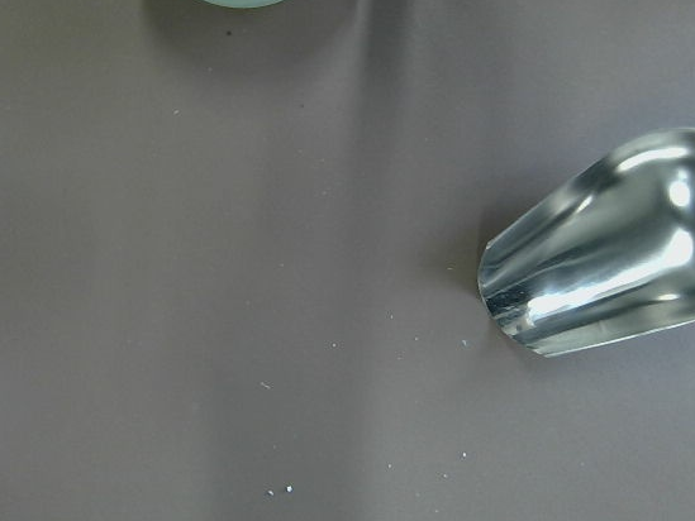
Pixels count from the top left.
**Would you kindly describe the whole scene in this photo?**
The photo shows a mostly bare, plain grey surface with a few small specks scattered across it. A shiny metal scoop comes in from the right edge, and a small part of another object with a curved edge shows at the top.

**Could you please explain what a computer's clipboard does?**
It temporarily holds copied or cut content so that it can be pasted somewhere else.

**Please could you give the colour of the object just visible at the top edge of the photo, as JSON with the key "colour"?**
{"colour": "pale green"}

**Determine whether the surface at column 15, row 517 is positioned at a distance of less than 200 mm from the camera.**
no

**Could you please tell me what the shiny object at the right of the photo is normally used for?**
It looks like a scoop, which is normally used for picking up and transferring loose material such as grains or powder.

